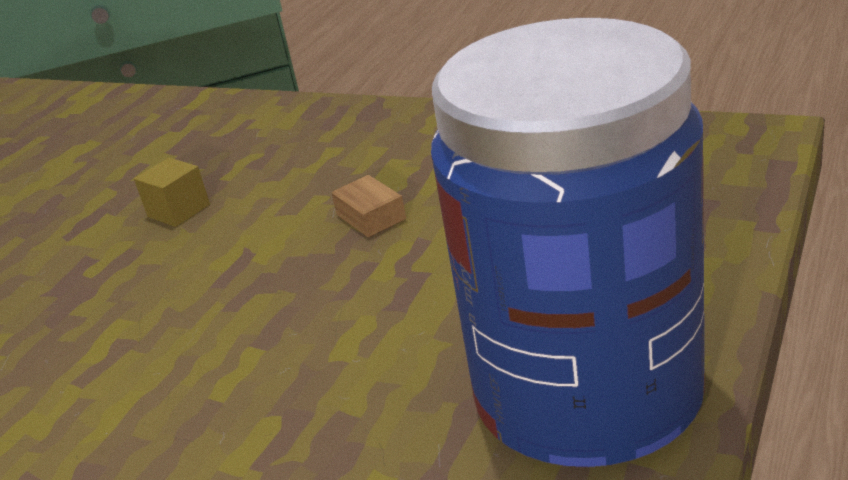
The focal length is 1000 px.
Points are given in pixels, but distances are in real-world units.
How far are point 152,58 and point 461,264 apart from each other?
1555mm

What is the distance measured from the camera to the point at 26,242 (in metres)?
0.48

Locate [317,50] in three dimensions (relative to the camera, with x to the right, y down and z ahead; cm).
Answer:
(-32.8, -58.4, 306.5)

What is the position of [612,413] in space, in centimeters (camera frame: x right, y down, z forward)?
(5.4, 5.0, 28.4)

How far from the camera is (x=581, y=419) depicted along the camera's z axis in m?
0.29

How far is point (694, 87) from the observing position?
8.060ft

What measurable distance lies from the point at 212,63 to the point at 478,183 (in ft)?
5.18

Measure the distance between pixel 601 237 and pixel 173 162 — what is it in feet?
0.92

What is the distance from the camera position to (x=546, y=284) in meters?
0.26

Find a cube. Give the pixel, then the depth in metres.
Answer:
(172, 191), 0.461 metres

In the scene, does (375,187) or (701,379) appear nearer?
(701,379)

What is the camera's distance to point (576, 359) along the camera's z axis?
0.897ft

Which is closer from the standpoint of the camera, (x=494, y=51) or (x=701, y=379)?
(x=494, y=51)

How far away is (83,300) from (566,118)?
0.875 ft

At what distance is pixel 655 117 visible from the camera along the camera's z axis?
0.24 m

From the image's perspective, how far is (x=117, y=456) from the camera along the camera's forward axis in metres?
0.34

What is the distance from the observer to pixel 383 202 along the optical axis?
1.412 ft

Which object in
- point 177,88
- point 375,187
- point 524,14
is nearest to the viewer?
point 375,187
